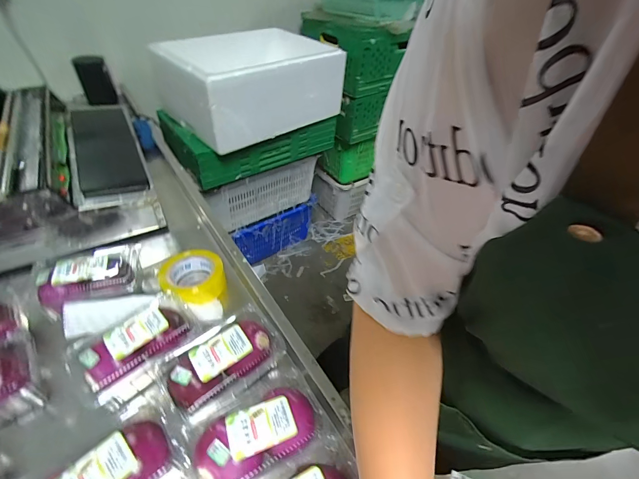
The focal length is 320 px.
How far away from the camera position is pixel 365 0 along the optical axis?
1307 mm

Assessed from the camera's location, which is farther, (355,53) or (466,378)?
(355,53)

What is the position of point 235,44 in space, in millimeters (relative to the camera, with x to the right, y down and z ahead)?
(-305, -703, 1150)

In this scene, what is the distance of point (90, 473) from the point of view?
1.166 feet

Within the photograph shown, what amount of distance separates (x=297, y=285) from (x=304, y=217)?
0.355 m

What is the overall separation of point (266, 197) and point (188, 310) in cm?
94.6

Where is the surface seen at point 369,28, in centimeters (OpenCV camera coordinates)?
(20.6, -86.2, 130.2)

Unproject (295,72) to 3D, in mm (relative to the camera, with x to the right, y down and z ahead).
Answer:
(-76, -540, 1032)

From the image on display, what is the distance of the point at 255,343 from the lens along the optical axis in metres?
0.478

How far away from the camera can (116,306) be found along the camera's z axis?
537 mm

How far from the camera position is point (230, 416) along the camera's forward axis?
1.317 ft

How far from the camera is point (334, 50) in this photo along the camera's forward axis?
3.775 ft

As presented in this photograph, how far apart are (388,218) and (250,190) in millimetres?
1169

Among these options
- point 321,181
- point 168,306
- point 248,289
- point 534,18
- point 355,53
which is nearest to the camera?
point 534,18

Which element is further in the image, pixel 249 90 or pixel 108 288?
pixel 249 90

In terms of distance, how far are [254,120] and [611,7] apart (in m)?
1.050

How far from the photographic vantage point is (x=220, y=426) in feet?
1.349

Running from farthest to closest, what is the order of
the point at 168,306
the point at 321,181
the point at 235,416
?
the point at 321,181 → the point at 168,306 → the point at 235,416

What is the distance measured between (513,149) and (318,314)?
4.692 ft

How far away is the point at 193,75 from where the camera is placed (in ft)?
2.939

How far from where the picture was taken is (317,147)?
53.25 inches

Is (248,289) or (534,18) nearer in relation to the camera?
(534,18)

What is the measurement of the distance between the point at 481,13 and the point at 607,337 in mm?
158
